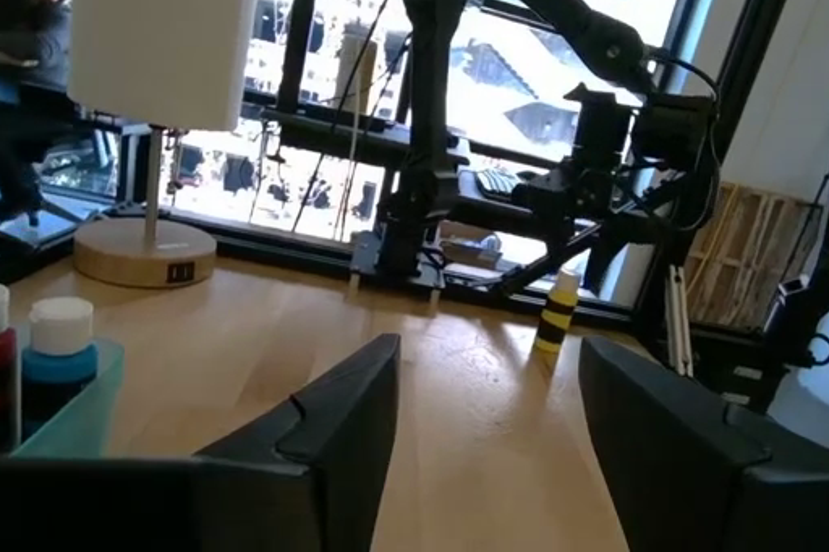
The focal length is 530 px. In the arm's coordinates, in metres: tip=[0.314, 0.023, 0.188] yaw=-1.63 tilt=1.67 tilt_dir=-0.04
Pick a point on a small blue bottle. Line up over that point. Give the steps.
Small blue bottle: at (59, 356)
Where the gripper would land: below the image
Error right in the image: about -0.187 m
Error up in the image: about 0.148 m
Image right, in the arm's axes = (cos(yaw), sin(yaw)) = (cos(-1.63), sin(-1.63)) = (-0.059, -0.998)
Image up, in the arm's axes = (-sin(yaw), cos(yaw)) = (0.998, -0.059)
Move = error right * image right + error up * image up = -0.187 * (-0.059, -0.998) + 0.148 * (0.998, -0.059) = (0.159, 0.178) m
Target = tip + move = (0.314, 0.023) + (0.159, 0.178) = (0.473, 0.201) m
Length of the move = sqrt(0.159^2 + 0.178^2) = 0.239 m
Lined up already (within 0.02 m)? 0.239 >= 0.02, so no
